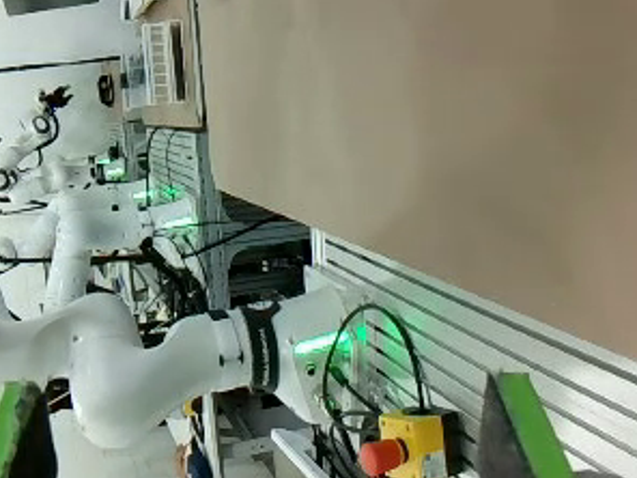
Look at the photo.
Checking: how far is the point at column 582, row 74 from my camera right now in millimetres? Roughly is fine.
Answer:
About 376 millimetres.
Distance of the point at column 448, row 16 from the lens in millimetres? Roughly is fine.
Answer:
About 492 millimetres.
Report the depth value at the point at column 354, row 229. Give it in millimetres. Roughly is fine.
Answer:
About 700 millimetres.
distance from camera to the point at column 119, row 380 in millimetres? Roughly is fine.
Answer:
About 960 millimetres.
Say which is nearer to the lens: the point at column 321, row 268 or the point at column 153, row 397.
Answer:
The point at column 153, row 397.
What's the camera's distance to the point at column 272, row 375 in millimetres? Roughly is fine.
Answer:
About 1063 millimetres.
